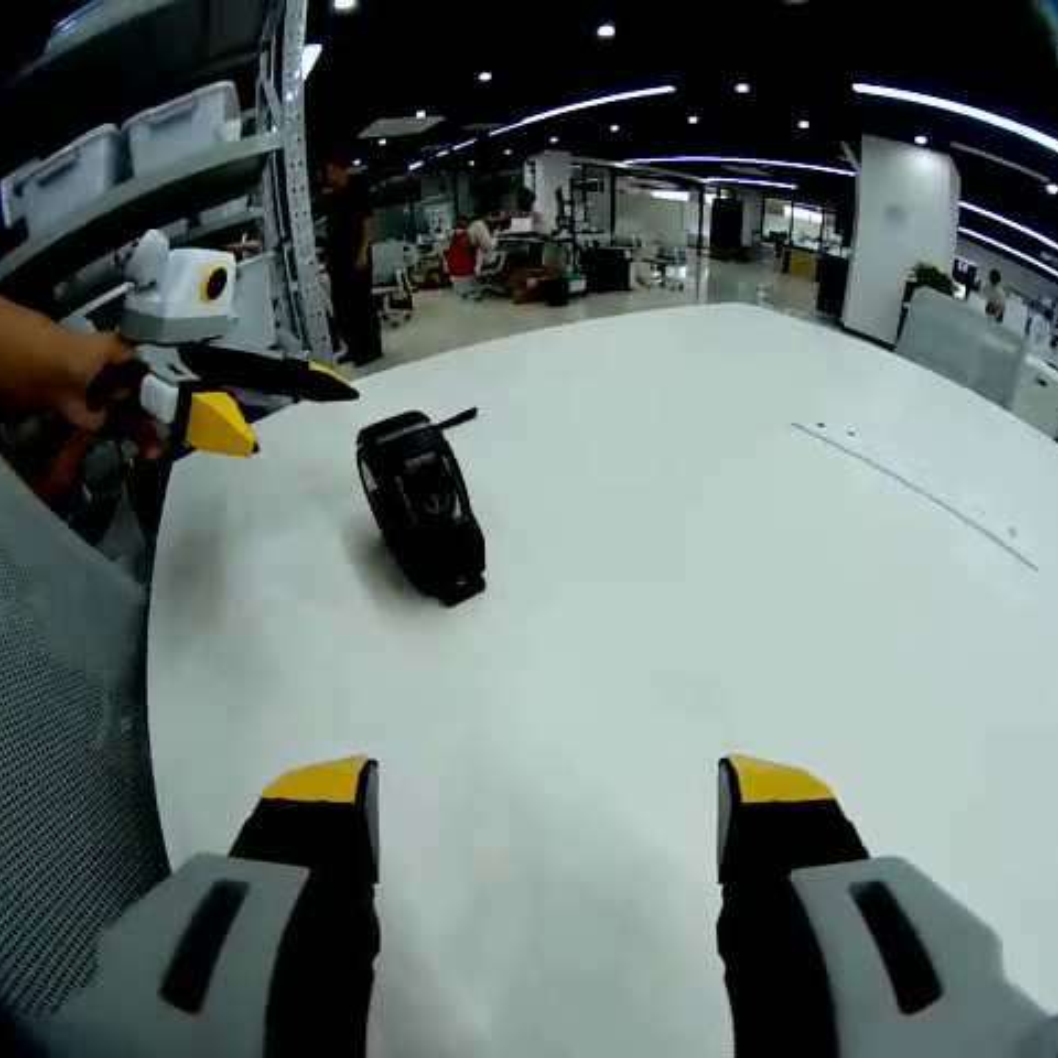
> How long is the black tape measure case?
10.7 centimetres
